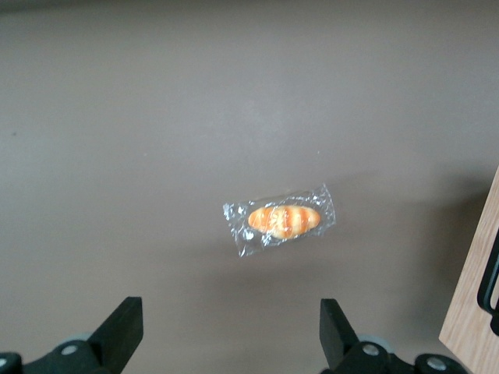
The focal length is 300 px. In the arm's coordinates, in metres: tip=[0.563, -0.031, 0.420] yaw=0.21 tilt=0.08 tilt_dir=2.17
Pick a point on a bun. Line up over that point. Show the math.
Bun: pixel (282, 219)
Going straight down, the gripper lands at: (250, 197)
Error right in the picture ≈ 0.059 m
Error up in the picture ≈ -0.038 m
Picture right, in the arm's axes = (cos(yaw), sin(yaw)) = (cos(0.21), sin(0.21)) = (0.978, 0.208)
Picture up, in the arm's axes = (-sin(yaw), cos(yaw)) = (-0.208, 0.978)
Move = error right * picture right + error up * picture up = 0.059 * (0.978, 0.208) + (-0.038) * (-0.208, 0.978) = (0.066, -0.025) m
Goal = tip + move = (0.563, -0.031) + (0.066, -0.025) = (0.629, -0.056) m
Length of the move = sqrt(0.066^2 + (-0.025)^2) = 0.071 m
Lined up already (within 0.02 m)? 0.071 >= 0.02, so no
